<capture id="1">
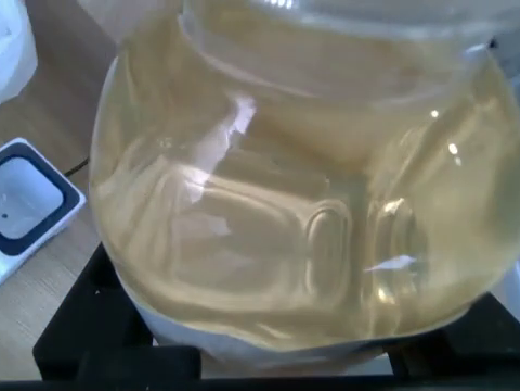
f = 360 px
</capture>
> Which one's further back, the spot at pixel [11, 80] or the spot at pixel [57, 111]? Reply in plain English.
It would be the spot at pixel [57, 111].
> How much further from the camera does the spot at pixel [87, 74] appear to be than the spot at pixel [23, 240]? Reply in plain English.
My estimate is 20.6 cm.
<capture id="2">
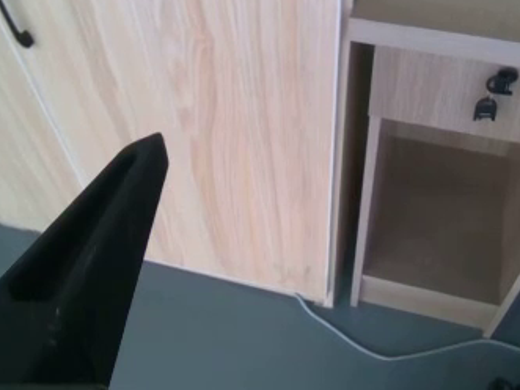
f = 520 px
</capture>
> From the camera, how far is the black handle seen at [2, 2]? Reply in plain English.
It's 63.3 cm away.
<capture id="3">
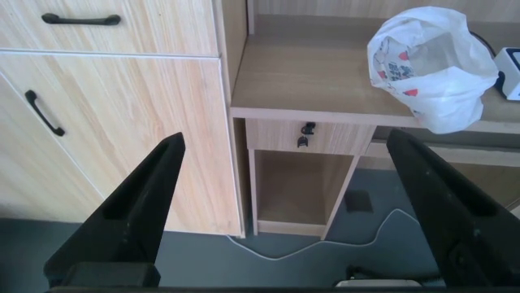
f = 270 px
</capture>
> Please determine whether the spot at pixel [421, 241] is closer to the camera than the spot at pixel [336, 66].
no
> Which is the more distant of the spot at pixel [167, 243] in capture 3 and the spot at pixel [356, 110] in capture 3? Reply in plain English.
The spot at pixel [167, 243] in capture 3.
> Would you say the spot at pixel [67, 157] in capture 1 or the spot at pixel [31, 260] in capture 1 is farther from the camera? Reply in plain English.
I'd go with the spot at pixel [67, 157] in capture 1.
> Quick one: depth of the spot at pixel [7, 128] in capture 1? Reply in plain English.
Estimated at 39.2 cm.
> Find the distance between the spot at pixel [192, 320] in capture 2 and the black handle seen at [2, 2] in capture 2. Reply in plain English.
Estimated: 68.4 cm.
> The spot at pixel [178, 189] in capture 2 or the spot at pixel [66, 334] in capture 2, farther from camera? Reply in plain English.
The spot at pixel [178, 189] in capture 2 is further.
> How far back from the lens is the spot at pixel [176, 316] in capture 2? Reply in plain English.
Around 109.6 cm.
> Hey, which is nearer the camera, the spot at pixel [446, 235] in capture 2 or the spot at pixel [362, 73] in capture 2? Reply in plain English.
Should be the spot at pixel [362, 73] in capture 2.
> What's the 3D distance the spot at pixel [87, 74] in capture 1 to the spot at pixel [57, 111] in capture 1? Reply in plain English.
It's about 9.6 cm.
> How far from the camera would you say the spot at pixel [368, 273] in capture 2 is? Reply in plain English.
I'd say 98.7 cm.
